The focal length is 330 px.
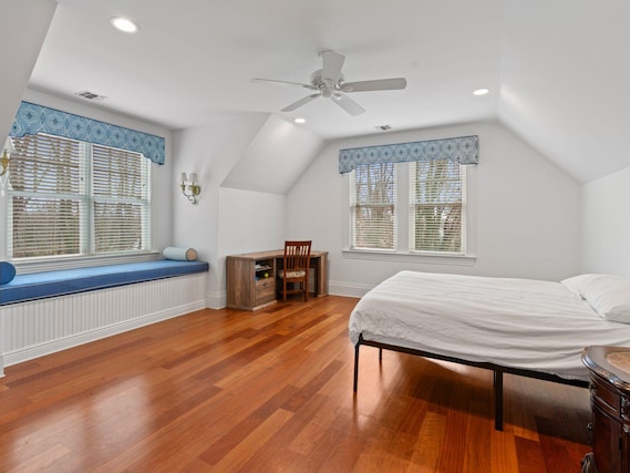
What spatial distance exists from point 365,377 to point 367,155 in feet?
11.9

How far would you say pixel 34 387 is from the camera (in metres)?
2.48

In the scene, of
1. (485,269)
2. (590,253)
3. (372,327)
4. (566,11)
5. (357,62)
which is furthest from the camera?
(485,269)

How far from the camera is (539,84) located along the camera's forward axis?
2690 mm

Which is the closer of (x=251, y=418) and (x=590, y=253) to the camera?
(x=251, y=418)

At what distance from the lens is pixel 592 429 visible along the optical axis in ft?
4.75

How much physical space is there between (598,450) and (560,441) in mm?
673

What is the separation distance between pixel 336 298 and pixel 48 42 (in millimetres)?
4517

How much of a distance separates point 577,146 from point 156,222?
5.18m

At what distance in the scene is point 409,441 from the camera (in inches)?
75.1

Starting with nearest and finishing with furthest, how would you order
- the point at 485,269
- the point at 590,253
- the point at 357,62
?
the point at 357,62, the point at 590,253, the point at 485,269

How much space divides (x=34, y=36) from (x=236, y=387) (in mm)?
2771

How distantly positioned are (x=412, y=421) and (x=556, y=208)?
3651 mm

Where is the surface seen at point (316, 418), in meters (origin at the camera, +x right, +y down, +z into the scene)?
(0.01, 1.15, 2.13)

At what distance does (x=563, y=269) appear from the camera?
14.1ft

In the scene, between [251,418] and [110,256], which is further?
[110,256]

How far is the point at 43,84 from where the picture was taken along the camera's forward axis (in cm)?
332

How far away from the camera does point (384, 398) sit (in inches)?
93.7

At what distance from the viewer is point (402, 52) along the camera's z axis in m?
2.71

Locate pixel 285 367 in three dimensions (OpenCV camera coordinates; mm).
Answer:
(-258, 1120, 2869)

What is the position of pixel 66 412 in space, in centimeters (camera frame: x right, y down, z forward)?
(-160, 114, 215)

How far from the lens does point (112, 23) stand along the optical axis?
91.4 inches

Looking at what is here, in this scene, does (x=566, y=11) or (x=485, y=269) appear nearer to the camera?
(x=566, y=11)
